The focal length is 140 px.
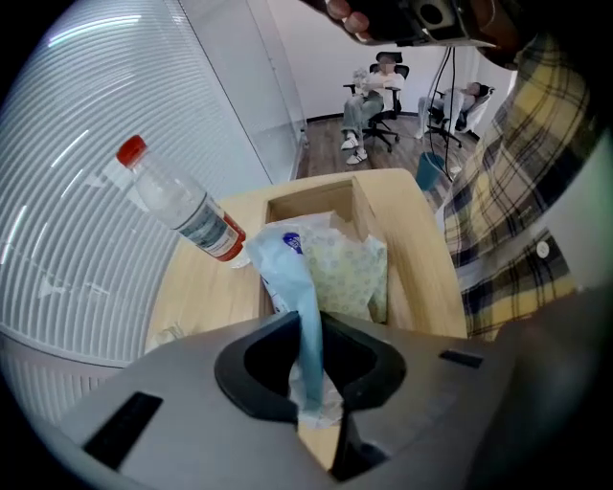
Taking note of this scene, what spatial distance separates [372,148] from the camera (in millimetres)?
1463

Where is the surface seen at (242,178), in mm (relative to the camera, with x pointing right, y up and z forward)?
(-316, 321, 653)

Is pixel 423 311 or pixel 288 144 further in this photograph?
pixel 288 144

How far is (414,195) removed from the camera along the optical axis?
217mm

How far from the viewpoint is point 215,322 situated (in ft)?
0.61

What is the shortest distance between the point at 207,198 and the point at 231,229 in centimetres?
5.2

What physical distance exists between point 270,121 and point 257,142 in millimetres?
348

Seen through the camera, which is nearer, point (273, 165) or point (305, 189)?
point (305, 189)

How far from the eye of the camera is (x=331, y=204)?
6.99 inches

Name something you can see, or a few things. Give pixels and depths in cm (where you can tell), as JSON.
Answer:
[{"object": "wooden holder", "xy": [362, 207]}, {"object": "pale patterned tissue pack", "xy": [351, 273]}, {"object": "blue tissue pack", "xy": [285, 263]}, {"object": "desk", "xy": [421, 258], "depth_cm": 16.5}, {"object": "red cap", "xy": [131, 150]}]

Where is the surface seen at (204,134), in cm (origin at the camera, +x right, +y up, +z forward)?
(-38.7, 41.3, 40.5)

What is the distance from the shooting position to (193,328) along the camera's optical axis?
188 millimetres

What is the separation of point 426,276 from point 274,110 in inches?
57.10

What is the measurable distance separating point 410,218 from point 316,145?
6.654ft

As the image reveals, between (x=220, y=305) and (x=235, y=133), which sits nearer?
(x=220, y=305)

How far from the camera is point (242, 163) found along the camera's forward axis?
641 millimetres

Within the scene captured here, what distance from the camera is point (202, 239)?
157mm

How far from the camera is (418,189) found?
0.723 ft
